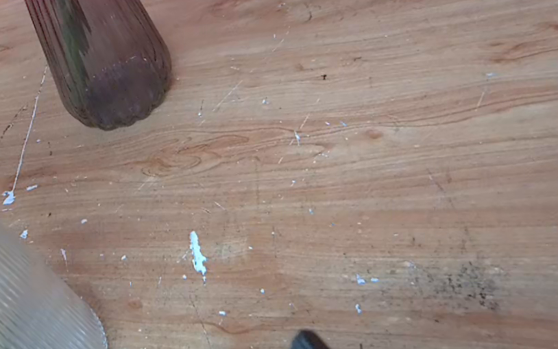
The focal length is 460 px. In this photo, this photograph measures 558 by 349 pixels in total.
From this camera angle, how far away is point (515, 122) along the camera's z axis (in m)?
0.329

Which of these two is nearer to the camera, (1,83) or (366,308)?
(366,308)

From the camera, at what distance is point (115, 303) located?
0.936 feet

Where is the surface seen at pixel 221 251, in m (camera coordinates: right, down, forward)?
(-0.037, 0.044, 0.298)

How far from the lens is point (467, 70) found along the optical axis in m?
0.359

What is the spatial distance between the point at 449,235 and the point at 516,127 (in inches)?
3.24

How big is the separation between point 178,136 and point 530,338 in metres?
0.223

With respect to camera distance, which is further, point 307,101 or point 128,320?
point 307,101

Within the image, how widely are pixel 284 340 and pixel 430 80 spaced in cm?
19.5

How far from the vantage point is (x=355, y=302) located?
27.5 centimetres

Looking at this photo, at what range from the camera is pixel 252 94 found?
0.375m

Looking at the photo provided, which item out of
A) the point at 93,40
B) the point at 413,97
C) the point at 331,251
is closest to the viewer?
the point at 331,251

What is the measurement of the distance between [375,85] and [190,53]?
162 millimetres

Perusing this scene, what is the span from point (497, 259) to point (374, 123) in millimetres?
101

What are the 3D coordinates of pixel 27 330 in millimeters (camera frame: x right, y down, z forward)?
(-113, 68, 199)

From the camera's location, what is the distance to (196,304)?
0.282 metres

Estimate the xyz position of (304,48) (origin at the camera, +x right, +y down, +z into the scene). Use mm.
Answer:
(19, -99, 400)

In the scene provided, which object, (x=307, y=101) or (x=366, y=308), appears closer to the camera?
(x=366, y=308)

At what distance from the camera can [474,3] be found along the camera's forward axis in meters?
0.398

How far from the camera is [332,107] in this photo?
356 millimetres

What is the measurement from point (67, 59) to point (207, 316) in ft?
0.670

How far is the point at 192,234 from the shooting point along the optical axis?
1.012ft

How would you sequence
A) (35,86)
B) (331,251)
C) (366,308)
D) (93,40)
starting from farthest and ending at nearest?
(35,86) → (93,40) → (331,251) → (366,308)
